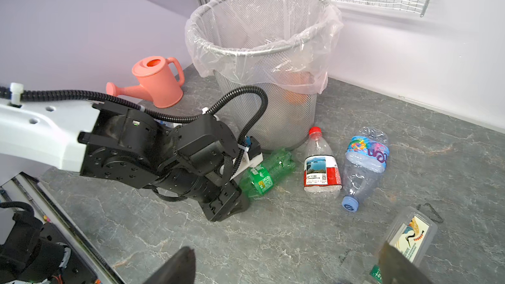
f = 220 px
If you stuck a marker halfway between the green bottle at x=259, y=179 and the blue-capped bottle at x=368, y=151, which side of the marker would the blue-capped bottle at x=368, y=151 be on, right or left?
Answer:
right
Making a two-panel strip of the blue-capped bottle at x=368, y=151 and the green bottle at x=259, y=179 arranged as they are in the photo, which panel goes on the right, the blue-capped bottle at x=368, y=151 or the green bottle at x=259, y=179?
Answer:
the blue-capped bottle
